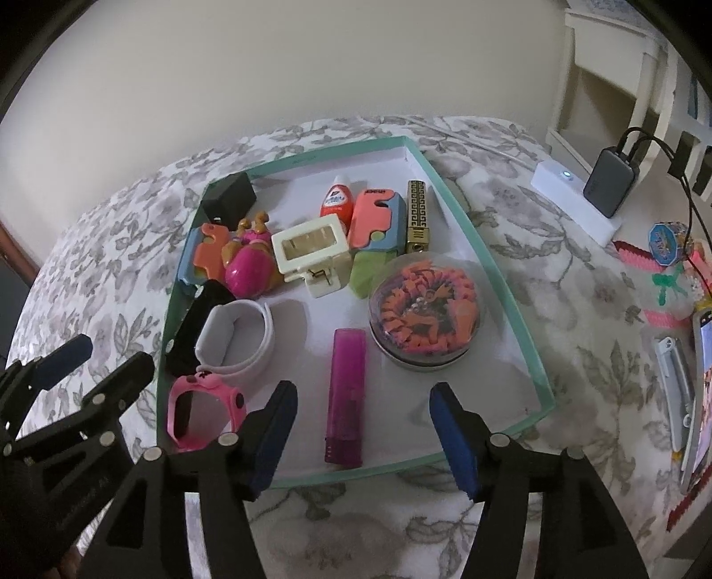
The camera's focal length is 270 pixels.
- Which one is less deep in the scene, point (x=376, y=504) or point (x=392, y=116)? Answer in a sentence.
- Comparing how far point (x=376, y=504) and point (x=392, y=116) are from the camera, the nearer is point (x=376, y=504).
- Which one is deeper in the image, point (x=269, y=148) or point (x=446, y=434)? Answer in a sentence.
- Between point (x=446, y=434) and point (x=269, y=148), the one lying at greater depth is point (x=269, y=148).
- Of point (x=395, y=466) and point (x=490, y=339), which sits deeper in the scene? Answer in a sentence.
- Of the two, point (x=395, y=466) and point (x=490, y=339), the farther is point (x=490, y=339).
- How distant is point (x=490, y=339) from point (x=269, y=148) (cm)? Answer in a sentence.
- As the crow flies, point (x=269, y=148) to point (x=490, y=339) is 37.5 centimetres.
